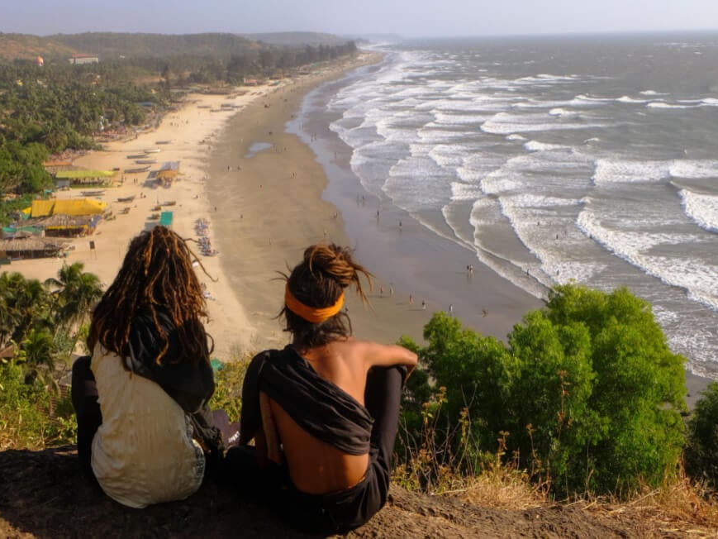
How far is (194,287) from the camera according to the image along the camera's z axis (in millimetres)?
2755

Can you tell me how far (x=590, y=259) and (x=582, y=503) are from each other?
62.7 feet

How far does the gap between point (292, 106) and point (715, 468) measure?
66348 mm

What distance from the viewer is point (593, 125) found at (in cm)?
4719

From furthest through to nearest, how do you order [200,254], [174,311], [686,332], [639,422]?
[200,254] > [686,332] > [639,422] > [174,311]

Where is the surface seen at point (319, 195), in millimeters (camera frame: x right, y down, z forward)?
(-1776, -3291, 32296)

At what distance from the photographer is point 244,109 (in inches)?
2807

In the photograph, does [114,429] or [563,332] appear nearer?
[114,429]

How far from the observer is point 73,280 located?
16.0m

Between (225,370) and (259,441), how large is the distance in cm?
1035

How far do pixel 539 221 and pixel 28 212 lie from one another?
20927 millimetres

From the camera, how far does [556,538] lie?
3181mm

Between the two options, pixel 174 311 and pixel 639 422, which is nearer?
pixel 174 311

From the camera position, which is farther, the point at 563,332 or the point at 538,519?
the point at 563,332

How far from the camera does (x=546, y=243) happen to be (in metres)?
23.5

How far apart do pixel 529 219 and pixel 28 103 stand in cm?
5183

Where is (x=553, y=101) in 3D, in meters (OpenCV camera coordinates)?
(16.62, -14.39, 63.37)

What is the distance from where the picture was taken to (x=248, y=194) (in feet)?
109

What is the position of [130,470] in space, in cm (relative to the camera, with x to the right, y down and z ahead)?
(-87, 77, 273)

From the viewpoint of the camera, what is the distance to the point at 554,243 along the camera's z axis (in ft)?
77.0

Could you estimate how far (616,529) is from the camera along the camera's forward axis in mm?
3374

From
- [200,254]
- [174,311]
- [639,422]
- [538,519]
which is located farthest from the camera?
[200,254]

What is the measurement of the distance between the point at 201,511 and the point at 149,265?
101 centimetres
